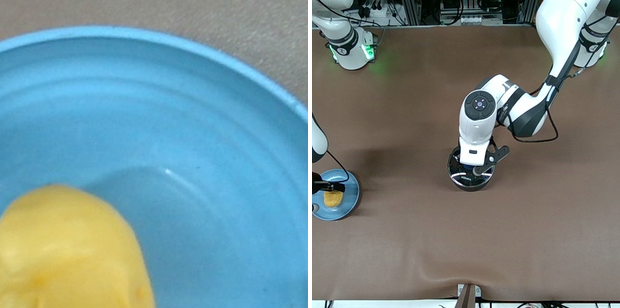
If you measured straight from the surface at (102,27) to the plate at (247,225) with a ruler, what would you get? Roughly is fine.
roughly 84 millimetres
How far do you reckon the surface at (282,31) is from the surface at (126,240)? Roughly is fine.
roughly 91 millimetres
I want to know how far the plate at (247,225) is from the camera. Roughly is fine.
roughly 184 millimetres
How far away from the viewer does the surface at (159,101) sit? Roughly is fine.
roughly 176 millimetres
